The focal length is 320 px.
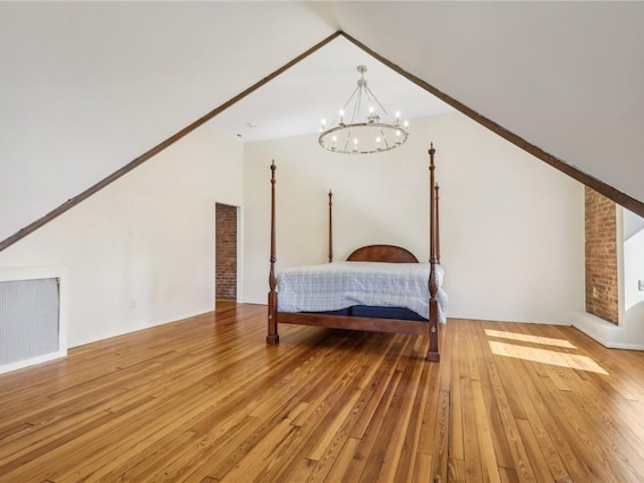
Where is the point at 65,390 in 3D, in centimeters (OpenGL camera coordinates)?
(-192, -111, -246)

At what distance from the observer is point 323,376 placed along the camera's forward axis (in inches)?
105

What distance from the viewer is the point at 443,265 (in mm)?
4781

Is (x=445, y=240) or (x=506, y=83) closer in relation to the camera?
(x=506, y=83)

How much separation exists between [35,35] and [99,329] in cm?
348

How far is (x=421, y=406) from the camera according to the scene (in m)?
2.14

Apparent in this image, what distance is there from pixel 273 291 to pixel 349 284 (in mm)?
875

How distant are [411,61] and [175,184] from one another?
3847mm

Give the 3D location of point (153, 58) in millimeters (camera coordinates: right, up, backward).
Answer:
(-860, 938, -1671)

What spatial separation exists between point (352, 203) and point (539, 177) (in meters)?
2.69

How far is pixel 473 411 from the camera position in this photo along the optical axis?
207 cm

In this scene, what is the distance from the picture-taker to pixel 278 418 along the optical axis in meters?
2.01

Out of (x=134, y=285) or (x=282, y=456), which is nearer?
(x=282, y=456)

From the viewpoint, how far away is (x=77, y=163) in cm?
205

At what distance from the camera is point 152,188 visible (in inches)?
174

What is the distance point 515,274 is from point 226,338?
3.96 metres

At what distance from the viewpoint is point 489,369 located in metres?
2.79

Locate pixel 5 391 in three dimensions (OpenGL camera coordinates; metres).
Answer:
(-2.36, -1.12, -2.46)

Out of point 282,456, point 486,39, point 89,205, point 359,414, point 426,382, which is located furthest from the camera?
point 89,205

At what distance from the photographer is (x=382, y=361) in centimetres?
305

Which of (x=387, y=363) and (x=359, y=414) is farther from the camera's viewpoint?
(x=387, y=363)

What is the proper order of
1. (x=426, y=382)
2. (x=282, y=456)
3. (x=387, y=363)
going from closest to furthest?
(x=282, y=456)
(x=426, y=382)
(x=387, y=363)

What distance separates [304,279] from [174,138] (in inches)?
74.2
